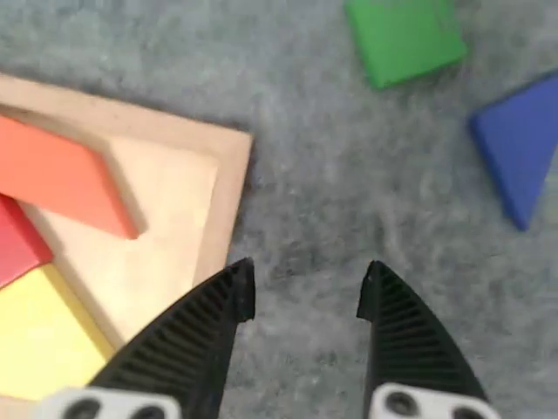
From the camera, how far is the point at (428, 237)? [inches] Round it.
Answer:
6 in from the camera.
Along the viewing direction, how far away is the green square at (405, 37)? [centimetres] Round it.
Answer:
Somewhere near 14 cm.
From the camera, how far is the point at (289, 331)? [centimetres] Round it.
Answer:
15 cm, roughly.
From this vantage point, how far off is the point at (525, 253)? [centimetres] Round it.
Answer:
The camera is 16 cm from the point at (525, 253).
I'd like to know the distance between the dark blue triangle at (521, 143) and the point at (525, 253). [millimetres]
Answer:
I'd say 45 mm.
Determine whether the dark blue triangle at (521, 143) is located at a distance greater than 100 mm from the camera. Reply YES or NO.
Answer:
YES
